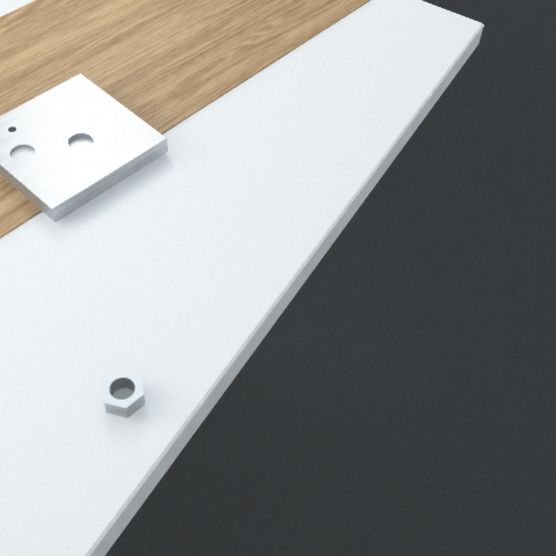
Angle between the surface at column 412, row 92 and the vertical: 90°
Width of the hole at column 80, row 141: 2 centimetres
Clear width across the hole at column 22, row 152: 2 centimetres
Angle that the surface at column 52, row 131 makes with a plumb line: 90°
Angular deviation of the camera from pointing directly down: 38°
